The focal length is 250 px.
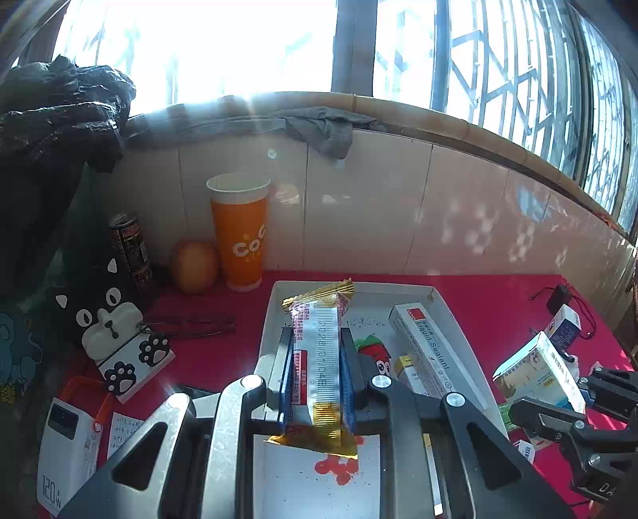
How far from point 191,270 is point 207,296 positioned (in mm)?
52

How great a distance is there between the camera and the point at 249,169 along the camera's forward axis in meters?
0.329

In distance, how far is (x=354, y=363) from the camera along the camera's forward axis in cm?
9.1

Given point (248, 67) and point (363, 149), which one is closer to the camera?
point (363, 149)

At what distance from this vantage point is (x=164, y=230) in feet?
1.193

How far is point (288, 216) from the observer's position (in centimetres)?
37.9

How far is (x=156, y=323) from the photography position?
0.286 m

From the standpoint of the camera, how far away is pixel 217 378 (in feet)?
0.812

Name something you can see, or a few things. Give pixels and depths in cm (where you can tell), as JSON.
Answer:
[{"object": "red chilli toy", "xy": [377, 353]}, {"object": "white tray", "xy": [447, 315], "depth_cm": 31.9}, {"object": "snack bar wrapper", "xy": [319, 359], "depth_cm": 9.9}, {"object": "orange cup", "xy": [239, 236], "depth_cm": 31.0}, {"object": "Liquid Sealant box", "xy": [429, 351], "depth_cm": 23.9}, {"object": "power bank", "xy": [70, 443]}]

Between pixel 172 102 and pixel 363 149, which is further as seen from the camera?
pixel 172 102

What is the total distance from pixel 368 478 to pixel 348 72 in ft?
1.974

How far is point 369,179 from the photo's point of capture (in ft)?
1.163

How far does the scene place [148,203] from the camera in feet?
1.087

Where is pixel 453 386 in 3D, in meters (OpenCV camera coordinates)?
(0.140, 0.117, 0.201)

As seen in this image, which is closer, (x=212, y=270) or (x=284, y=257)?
(x=212, y=270)

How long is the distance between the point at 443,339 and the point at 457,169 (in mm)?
290

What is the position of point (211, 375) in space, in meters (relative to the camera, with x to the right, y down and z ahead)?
(-0.122, 0.121, 0.249)

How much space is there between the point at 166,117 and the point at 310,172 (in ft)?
0.820
